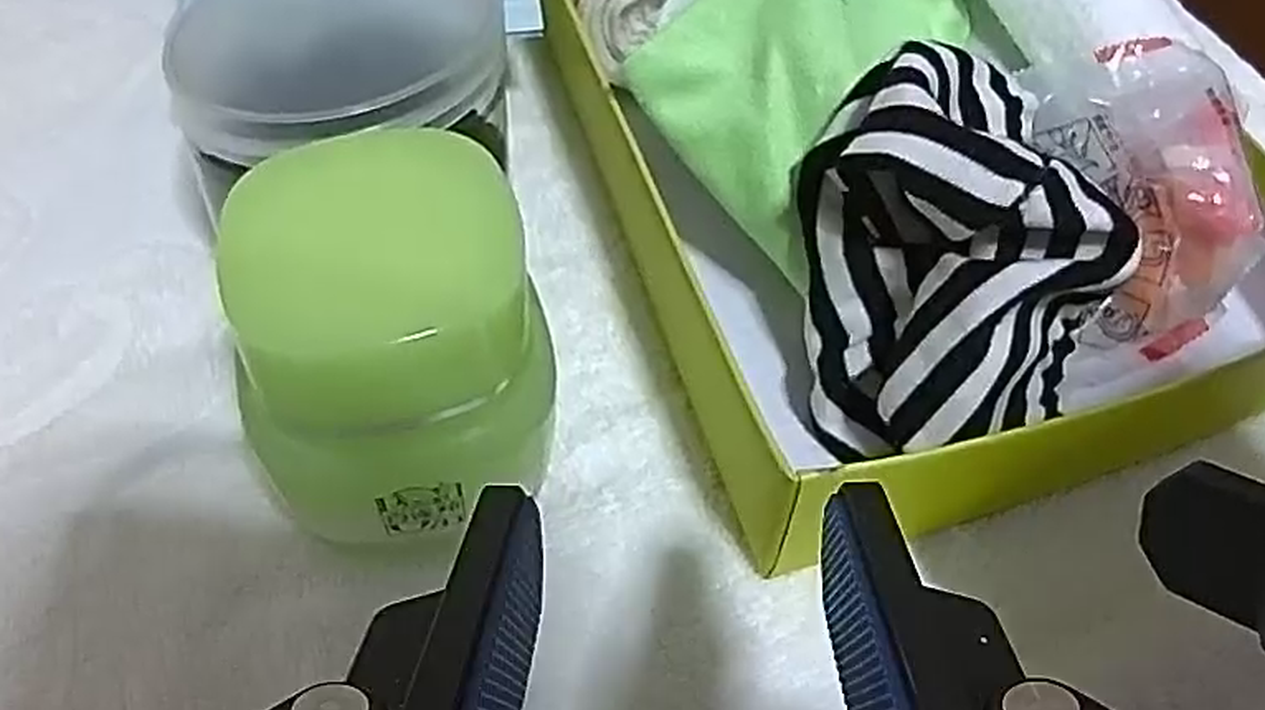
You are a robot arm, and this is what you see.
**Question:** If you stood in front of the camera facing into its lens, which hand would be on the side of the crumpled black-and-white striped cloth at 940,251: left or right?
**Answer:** left

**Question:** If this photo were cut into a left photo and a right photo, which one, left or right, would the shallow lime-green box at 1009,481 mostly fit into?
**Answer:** right

